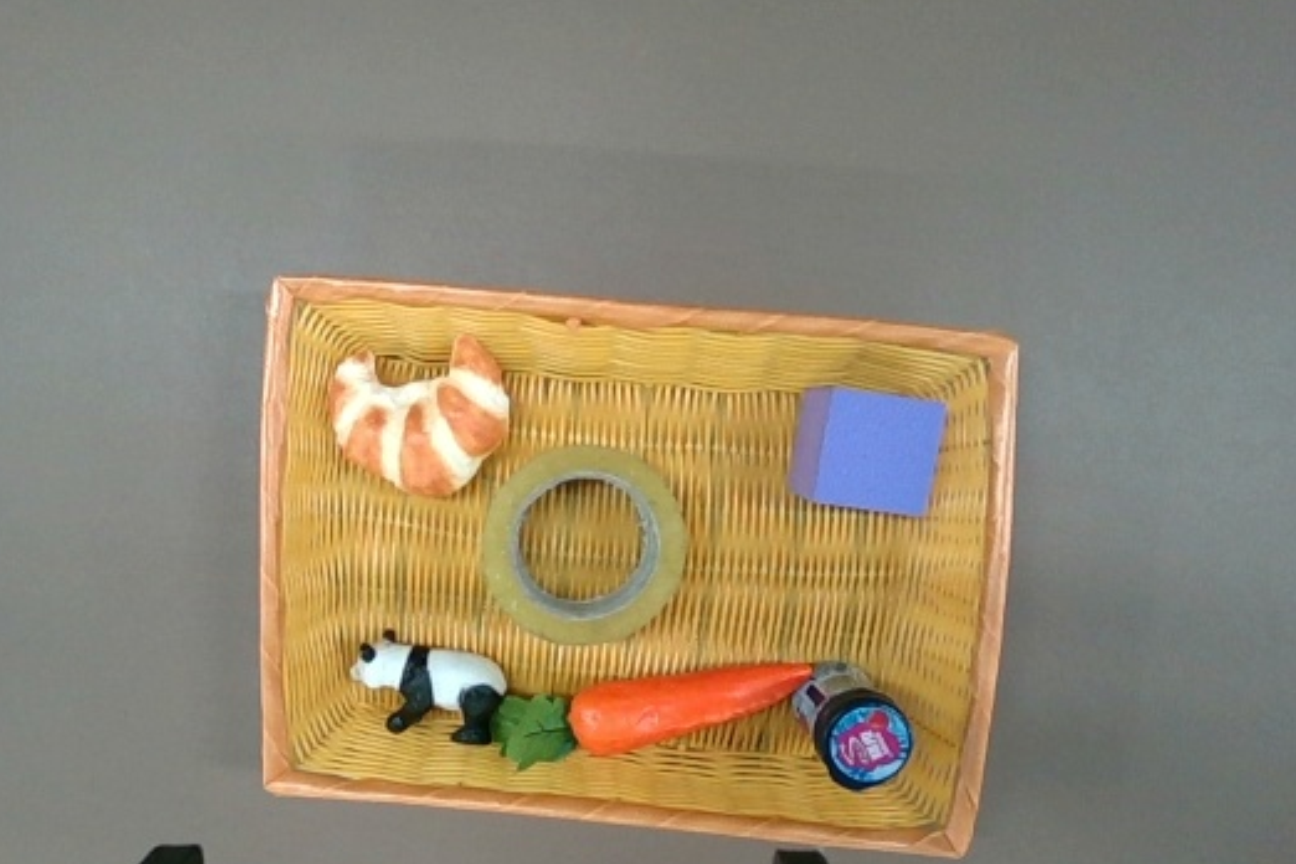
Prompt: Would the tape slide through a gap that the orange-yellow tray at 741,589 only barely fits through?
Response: yes

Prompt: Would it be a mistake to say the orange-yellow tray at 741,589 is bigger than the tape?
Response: no

